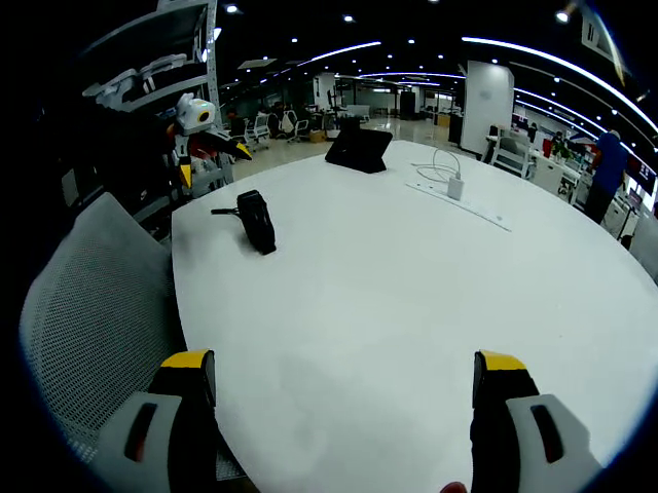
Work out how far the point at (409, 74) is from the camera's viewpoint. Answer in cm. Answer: 460 cm
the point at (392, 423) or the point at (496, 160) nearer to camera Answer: the point at (392, 423)
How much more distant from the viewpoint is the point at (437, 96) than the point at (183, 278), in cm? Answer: 420 cm
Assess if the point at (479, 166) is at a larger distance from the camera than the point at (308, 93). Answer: nope
